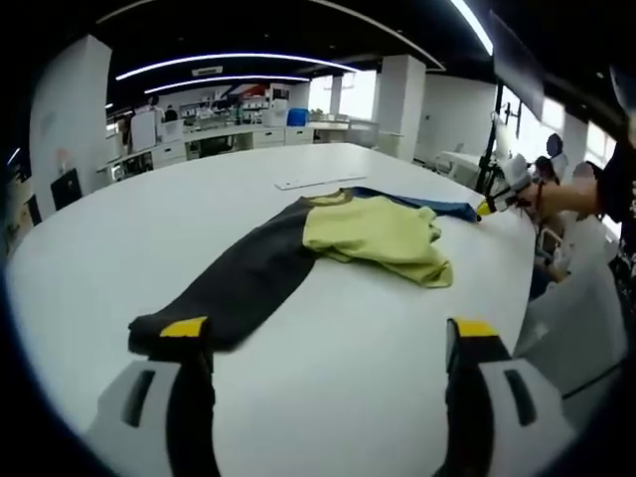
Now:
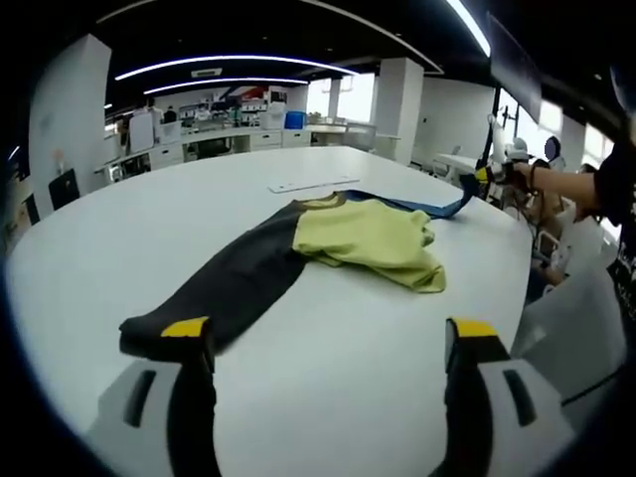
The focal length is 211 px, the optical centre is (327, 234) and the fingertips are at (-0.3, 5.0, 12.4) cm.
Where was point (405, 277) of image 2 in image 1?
[413, 272]
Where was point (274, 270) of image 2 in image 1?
[285, 267]
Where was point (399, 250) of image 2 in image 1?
[408, 246]
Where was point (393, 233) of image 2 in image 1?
[401, 229]
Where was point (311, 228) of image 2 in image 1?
[320, 224]
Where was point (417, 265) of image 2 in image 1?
[426, 261]
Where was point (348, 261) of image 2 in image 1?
[358, 257]
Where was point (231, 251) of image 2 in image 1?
[241, 248]
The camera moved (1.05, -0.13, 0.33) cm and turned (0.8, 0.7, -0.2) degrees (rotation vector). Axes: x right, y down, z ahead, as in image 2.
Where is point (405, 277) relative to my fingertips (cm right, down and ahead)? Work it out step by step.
Same point in image 1: (413, 272)
Lens distortion: small
With the camera's turn undone = (413, 272) rotated by (-0.8, -0.7, 0.2) degrees = (410, 275)
Parallax in x = 410 - 405 = 5 px, too small to triangulate
Depth by eye ≈ 27.0 cm
Right of the camera ≈ 10.7 cm
Down from the camera ≈ 5.9 cm
From the fingertips = (right, down, depth) - fingertips = (10.7, 5.9, 27.0) - (-0.3, 5.0, 12.4) = (11.0, 0.9, 14.6) cm
Between the fingers? no
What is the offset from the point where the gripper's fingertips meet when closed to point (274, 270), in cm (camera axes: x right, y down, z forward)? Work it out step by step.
Same point in image 1: (285, 267)
Lens distortion: small
With the camera's turn undone = (285, 267) rotated by (-0.8, -0.7, 0.2) degrees = (282, 270)
Parallax in x = 282 - 274 = 8 px, too small to triangulate
Depth by eye ≈ 27.4 cm
Right of the camera ≈ -7.1 cm
Down from the camera ≈ 4.9 cm
From the fingertips = (right, down, depth) - fingertips = (-7.1, 4.9, 27.4) - (-0.3, 5.0, 12.4) = (-6.8, -0.1, 15.0) cm
Between the fingers? no
